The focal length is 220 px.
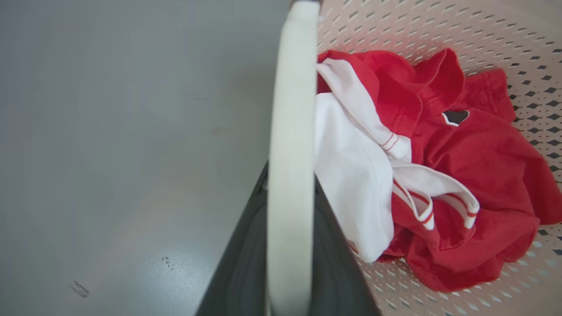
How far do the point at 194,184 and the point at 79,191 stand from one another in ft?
0.353

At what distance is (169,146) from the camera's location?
0.210m

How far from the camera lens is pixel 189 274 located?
20.7cm

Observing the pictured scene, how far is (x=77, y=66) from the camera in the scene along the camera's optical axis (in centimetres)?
20.1

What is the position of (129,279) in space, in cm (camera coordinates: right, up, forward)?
(-14.5, -12.5, 20.0)

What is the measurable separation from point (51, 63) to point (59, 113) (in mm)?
51

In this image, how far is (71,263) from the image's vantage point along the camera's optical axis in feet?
0.634

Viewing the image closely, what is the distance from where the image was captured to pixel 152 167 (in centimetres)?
20.7

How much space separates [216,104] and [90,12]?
15.6cm

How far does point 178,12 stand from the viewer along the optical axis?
0.711 ft

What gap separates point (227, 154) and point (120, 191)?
107mm

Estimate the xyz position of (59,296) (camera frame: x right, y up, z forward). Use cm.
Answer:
(-21.3, -14.2, 19.1)

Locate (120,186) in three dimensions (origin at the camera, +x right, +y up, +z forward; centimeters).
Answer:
(-15.2, -3.4, 20.2)

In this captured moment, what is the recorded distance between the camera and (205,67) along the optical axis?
0.718ft

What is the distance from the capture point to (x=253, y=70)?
0.743 ft

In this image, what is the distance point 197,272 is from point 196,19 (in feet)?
0.841

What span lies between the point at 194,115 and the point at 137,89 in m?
0.060

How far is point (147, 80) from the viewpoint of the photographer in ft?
0.689
